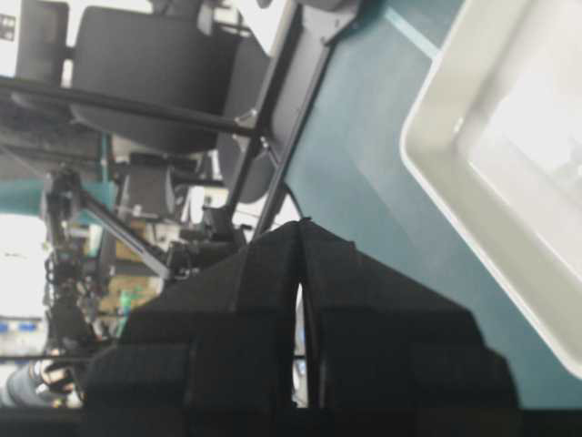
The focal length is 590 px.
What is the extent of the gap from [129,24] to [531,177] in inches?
66.47

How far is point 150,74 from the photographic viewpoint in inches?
74.30

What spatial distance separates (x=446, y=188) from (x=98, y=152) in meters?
3.46

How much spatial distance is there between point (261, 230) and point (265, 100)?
0.21 metres

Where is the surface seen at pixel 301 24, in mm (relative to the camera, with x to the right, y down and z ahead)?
(21, -302, 880)

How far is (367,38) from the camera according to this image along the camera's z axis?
68.1 cm

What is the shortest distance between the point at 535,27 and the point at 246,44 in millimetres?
1499

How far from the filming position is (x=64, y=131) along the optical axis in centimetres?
363.7

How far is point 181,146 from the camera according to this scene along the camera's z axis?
6.687ft

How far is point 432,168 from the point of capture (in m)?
0.50

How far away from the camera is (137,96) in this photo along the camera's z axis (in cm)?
190.8

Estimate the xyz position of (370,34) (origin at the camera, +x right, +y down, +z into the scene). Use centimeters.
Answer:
(9.5, -22.1, 67.8)

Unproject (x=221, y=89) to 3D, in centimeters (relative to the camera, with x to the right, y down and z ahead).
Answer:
(-22.0, -45.7, 197.3)

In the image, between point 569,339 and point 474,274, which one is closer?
point 569,339

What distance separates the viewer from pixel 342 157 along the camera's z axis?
2.309 feet

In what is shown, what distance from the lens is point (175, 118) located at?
0.95 m

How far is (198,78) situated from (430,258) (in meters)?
1.54

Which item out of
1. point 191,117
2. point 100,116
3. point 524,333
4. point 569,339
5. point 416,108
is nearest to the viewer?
point 569,339

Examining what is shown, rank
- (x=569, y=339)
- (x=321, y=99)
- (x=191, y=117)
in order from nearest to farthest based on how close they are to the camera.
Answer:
(x=569, y=339) → (x=321, y=99) → (x=191, y=117)

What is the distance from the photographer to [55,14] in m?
1.91

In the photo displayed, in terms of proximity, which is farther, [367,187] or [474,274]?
[367,187]

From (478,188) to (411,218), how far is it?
0.10 m

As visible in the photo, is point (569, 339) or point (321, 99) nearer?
point (569, 339)
